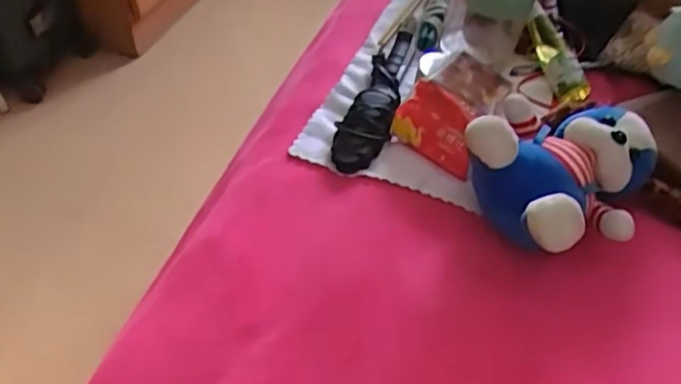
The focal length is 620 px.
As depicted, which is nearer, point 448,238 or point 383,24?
point 448,238

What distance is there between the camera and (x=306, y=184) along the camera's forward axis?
73.6 cm

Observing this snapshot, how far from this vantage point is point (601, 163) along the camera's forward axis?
0.646m

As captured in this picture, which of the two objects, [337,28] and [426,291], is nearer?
[426,291]

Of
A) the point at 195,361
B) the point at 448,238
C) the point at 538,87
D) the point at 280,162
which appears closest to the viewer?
the point at 195,361

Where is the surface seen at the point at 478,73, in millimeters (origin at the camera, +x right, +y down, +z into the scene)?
(192, -165, 864)

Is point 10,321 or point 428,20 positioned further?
point 10,321

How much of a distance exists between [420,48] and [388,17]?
0.103 metres

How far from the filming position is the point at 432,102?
715 mm

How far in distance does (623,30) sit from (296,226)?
540mm

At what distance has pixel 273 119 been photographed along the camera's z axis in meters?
0.815

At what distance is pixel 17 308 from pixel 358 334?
64.80 inches

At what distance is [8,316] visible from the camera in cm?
190.1

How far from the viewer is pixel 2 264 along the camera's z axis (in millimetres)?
1881

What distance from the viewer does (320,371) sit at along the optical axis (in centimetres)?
58.3

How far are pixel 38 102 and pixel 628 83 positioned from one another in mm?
1580

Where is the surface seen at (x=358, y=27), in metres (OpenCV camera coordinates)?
(0.031, -0.280, 1.058)

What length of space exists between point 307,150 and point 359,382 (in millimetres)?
298

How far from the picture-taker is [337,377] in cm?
58.4

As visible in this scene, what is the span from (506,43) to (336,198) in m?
0.360

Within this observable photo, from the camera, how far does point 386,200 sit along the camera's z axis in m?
0.704

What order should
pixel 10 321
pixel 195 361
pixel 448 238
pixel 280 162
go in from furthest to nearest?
pixel 10 321 → pixel 280 162 → pixel 448 238 → pixel 195 361

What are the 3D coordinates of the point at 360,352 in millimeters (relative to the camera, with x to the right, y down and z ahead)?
(19, 154, 596)
